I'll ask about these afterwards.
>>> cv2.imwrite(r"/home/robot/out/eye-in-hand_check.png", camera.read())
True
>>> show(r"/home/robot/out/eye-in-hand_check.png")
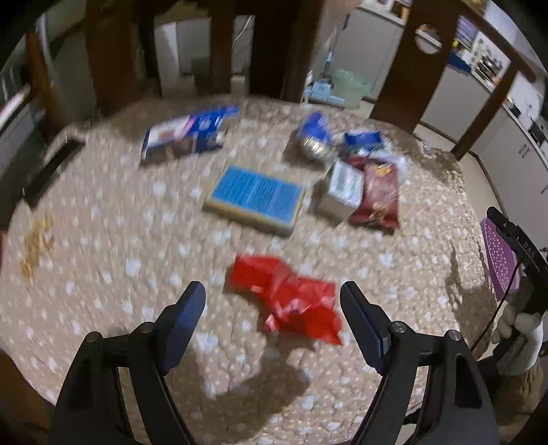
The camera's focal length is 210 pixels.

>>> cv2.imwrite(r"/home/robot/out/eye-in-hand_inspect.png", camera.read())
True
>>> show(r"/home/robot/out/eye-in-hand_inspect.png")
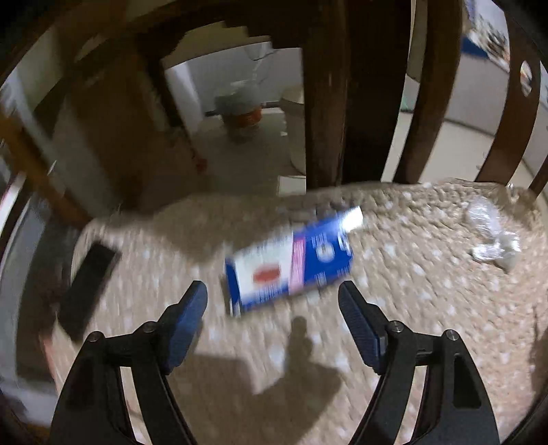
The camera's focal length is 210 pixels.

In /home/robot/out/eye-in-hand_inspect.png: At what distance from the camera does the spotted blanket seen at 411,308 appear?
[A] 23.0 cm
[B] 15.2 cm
B
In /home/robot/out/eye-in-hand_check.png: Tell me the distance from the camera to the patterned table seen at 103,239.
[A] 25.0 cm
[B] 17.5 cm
B
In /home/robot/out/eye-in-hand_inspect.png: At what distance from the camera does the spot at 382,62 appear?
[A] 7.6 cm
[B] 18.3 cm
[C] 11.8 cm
C
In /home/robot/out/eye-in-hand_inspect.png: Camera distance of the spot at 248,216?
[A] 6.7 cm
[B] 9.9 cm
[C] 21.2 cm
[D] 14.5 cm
C
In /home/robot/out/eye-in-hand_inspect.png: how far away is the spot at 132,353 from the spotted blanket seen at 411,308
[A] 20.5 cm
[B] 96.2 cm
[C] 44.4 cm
A
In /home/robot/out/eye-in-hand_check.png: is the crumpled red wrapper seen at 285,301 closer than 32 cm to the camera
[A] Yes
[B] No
A
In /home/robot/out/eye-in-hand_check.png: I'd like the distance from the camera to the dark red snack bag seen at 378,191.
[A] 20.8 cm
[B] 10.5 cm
A
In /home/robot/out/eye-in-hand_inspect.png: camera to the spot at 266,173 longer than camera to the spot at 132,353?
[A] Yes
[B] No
A
